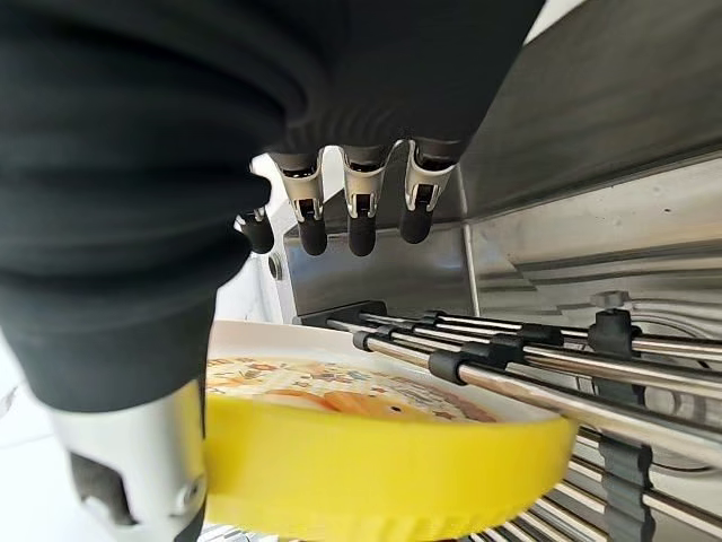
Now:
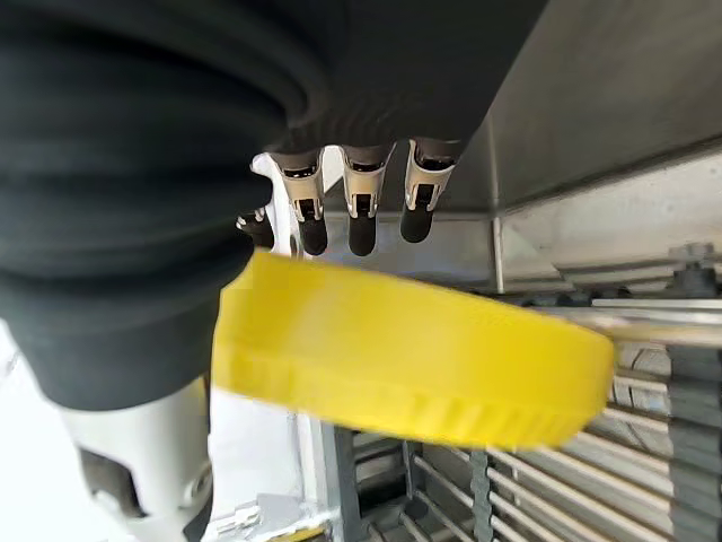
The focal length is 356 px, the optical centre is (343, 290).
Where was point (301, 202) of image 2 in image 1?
on the gripper
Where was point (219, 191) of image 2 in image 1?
on the gripper
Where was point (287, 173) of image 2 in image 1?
on the gripper
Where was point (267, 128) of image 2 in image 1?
on the gripper
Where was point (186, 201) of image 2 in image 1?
on the gripper
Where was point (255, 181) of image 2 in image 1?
on the gripper
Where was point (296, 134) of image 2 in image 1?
on the gripper
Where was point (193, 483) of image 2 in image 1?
on the gripper
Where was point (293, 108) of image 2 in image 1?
on the gripper
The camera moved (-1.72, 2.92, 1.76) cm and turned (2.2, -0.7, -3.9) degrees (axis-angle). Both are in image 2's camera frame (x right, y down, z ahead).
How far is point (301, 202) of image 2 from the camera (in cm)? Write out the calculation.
Match in image 1: it moves with the camera, so can't triangulate
Depth by eye ≈ 16.4 cm
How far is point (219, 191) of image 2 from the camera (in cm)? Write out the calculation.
Match in image 1: it moves with the camera, so can't triangulate
Depth by eye ≈ 5.5 cm
